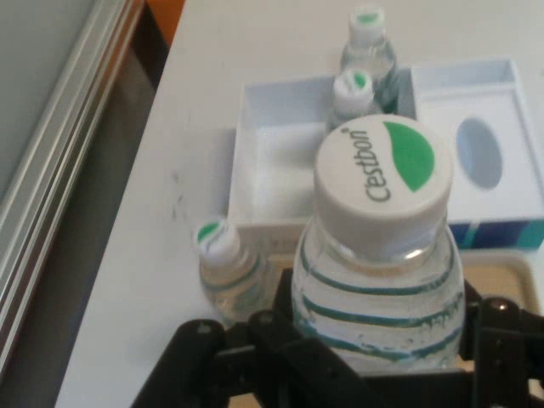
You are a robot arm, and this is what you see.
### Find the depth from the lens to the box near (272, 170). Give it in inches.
24

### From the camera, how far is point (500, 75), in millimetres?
577

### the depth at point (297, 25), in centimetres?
76

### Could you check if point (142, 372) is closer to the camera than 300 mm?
no

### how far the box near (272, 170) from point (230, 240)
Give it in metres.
0.27

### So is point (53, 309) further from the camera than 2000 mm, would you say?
no

